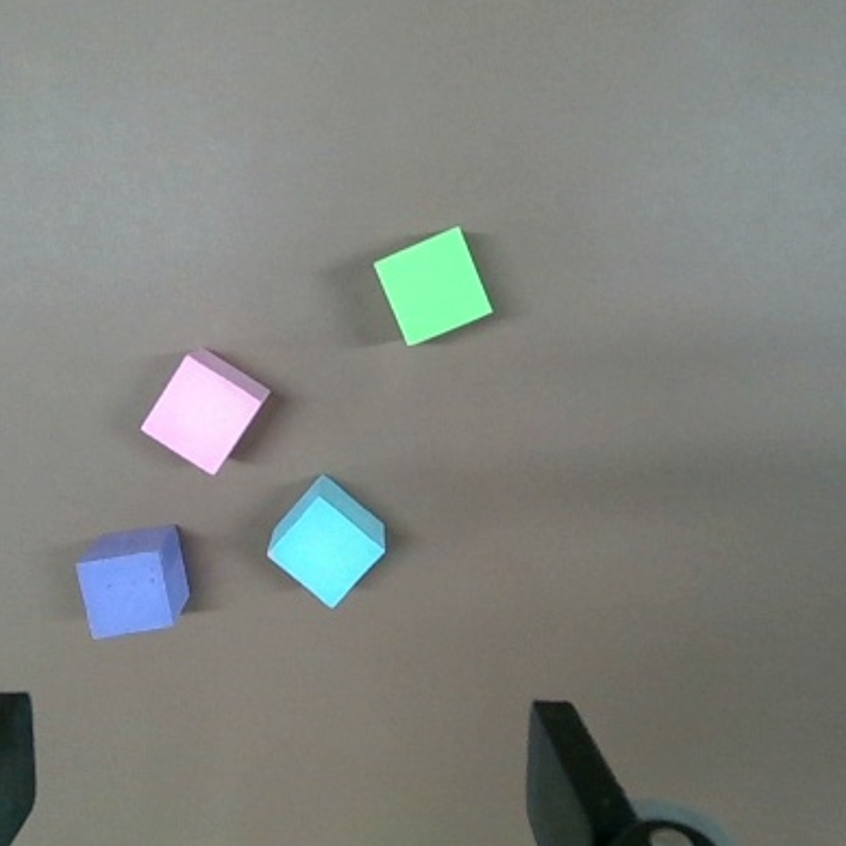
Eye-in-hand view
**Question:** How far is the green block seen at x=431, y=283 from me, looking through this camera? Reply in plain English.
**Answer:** 0.552 meters or so.

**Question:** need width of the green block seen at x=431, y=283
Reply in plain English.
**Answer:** About 0.061 meters across.

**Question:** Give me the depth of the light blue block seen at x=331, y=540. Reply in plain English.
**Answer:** That's 0.592 meters.

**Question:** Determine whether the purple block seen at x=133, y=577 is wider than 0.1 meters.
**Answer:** Nope

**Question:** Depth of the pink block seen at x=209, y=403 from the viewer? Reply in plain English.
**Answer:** About 0.575 meters.

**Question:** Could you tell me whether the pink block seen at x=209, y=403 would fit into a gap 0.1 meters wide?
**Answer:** Yep

